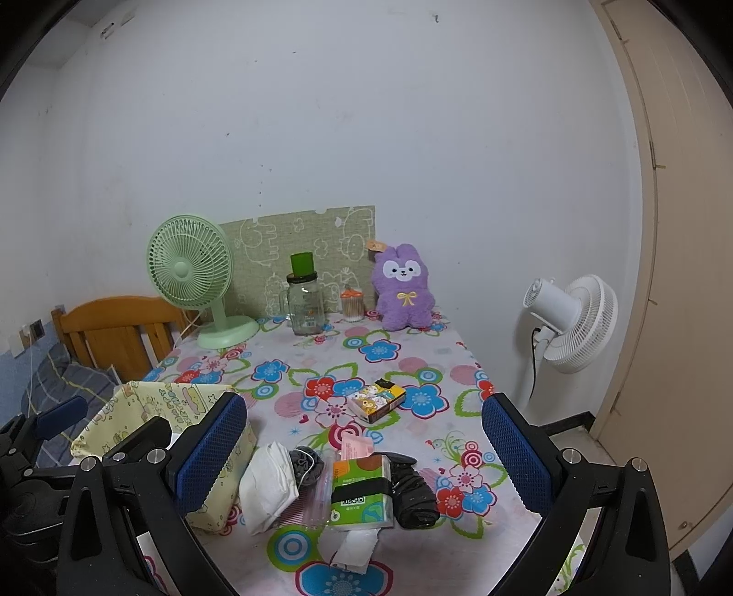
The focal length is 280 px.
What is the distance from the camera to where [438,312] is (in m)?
0.728

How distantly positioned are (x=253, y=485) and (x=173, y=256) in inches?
19.00

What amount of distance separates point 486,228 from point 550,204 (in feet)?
0.834

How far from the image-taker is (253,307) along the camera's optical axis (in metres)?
0.783

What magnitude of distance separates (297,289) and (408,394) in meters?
0.346

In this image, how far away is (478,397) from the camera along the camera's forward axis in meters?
0.399

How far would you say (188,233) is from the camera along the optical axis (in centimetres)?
48.2

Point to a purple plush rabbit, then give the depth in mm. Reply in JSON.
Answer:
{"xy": [403, 289], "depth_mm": 642}

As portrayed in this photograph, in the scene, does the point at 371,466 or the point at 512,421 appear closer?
the point at 512,421

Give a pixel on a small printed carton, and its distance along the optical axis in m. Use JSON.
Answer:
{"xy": [377, 399], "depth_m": 0.386}

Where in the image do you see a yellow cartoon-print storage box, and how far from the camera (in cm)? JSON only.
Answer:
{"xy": [151, 404], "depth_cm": 30.8}

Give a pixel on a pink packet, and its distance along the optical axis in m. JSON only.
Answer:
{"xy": [355, 447], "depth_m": 0.311}

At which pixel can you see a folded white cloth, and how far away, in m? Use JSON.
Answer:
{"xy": [268, 482], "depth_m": 0.217}

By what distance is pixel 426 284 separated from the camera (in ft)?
2.202

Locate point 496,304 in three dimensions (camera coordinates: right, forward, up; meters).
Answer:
(0.403, 0.795, 0.031)

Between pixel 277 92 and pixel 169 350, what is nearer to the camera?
pixel 277 92

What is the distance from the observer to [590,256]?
2.434 feet

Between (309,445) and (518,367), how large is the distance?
2.703 feet

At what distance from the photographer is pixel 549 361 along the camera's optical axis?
657mm

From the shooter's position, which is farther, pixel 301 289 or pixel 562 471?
pixel 301 289

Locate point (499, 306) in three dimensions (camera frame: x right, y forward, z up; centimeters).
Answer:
(41.6, 79.8, 2.6)

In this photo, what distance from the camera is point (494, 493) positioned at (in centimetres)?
23.8

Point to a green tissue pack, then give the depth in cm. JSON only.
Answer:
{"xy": [362, 491], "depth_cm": 22.0}
